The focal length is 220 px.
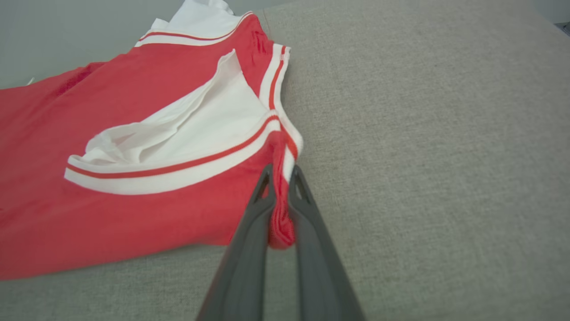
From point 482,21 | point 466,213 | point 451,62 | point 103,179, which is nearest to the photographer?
point 466,213

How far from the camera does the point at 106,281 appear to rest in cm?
13.1

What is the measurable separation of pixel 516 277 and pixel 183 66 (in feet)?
0.947

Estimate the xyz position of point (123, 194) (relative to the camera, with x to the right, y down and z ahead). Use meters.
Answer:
(-0.109, 0.025, 0.145)

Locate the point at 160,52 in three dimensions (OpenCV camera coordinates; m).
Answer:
(-0.133, -0.114, 0.232)

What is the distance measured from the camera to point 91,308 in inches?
4.96

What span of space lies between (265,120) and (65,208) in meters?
0.155

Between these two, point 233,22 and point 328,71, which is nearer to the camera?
point 328,71

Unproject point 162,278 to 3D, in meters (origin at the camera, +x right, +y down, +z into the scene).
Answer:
(-0.072, 0.073, 0.127)

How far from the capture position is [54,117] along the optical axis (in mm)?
207

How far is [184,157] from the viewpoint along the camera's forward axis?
0.494 feet

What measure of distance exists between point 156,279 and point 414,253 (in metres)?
0.149

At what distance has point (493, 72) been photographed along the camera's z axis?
6.48 inches

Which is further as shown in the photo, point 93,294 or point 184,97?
point 184,97

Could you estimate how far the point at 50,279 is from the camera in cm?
13.8

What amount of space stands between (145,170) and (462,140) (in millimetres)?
214

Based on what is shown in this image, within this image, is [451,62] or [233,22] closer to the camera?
[451,62]

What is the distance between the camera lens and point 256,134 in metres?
0.147

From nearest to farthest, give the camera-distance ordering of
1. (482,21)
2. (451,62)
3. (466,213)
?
(466,213) → (451,62) → (482,21)

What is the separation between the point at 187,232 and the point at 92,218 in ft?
0.235

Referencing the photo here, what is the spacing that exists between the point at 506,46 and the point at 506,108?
0.076m

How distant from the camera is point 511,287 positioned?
10.2 cm

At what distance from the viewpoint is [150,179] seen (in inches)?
5.74
